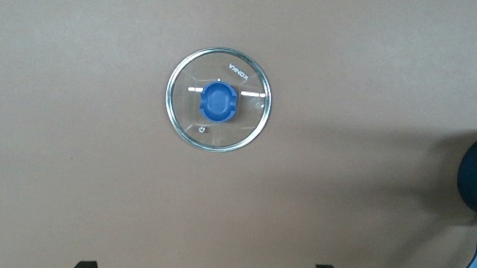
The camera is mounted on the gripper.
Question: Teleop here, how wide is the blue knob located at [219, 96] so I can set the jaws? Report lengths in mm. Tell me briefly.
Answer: My estimate is 54 millimeters.

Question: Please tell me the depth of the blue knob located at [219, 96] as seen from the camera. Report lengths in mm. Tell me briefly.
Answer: Its depth is about 548 millimeters.

